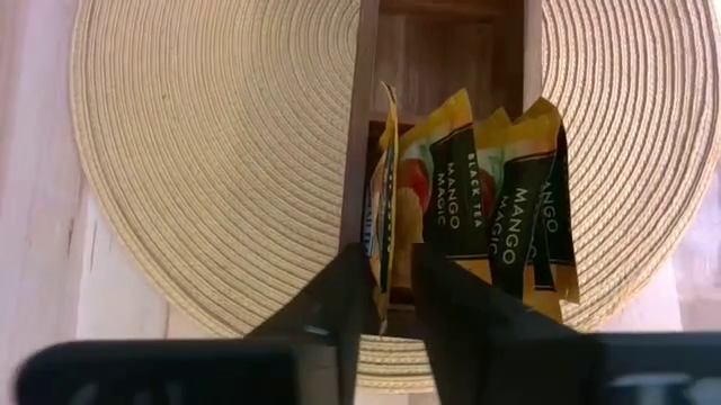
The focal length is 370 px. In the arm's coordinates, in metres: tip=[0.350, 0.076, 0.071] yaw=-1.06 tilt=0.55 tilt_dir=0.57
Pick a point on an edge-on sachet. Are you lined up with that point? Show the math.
Edge-on sachet: at (384, 203)
Where the gripper would land: (394, 262)
Gap right in the image: about -0.003 m
Gap up in the image: about 0.018 m
Image right, in the arm's axes = (cos(yaw), sin(yaw)) = (cos(-1.06), sin(-1.06)) = (0.489, -0.872)
Image up, in the arm's axes = (-sin(yaw), cos(yaw)) = (0.872, 0.489)
Move = gap right * image right + gap up * image up = -0.003 * (0.489, -0.872) + 0.018 * (0.872, 0.489) = (0.014, 0.011) m
Target = tip + move = (0.350, 0.076) + (0.014, 0.011) = (0.364, 0.087) m
Distance to move = sqrt(0.014^2 + 0.011^2) = 0.018 m
Lined up (within 0.02 m)? 0.018 < 0.02, so yes
